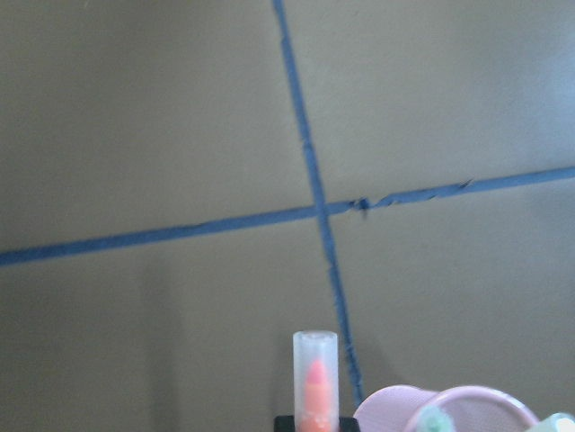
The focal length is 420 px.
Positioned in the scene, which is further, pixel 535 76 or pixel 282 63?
pixel 535 76

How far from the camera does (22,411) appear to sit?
0.875 ft

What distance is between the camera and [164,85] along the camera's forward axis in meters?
0.355

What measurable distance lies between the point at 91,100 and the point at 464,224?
32.6cm

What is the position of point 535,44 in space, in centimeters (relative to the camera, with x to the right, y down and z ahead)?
(25.4, -17.8, 42.5)

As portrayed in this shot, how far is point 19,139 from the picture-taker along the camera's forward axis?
32.4 cm

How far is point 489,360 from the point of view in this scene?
31.7cm

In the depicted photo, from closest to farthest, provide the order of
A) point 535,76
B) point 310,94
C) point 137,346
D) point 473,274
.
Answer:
point 137,346 < point 473,274 < point 310,94 < point 535,76

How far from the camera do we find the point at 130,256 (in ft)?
1.005

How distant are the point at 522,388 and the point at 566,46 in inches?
13.66

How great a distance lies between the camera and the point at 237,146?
0.346m

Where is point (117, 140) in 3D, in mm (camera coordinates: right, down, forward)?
(-136, -62, 334)

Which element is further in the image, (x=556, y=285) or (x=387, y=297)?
(x=556, y=285)

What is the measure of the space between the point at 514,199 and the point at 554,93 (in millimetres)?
132

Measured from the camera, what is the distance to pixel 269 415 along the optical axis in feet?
0.935

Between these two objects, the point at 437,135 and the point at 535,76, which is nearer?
the point at 437,135

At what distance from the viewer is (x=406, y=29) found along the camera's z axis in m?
0.408

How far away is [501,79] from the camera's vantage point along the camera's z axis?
405mm

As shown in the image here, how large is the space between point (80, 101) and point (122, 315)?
0.178 m

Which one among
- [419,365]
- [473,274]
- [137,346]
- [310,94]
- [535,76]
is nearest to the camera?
[137,346]

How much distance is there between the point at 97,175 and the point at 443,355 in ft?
0.975

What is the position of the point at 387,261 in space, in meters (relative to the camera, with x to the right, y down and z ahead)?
(0.079, 0.034, 0.331)

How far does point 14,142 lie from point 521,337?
0.422m
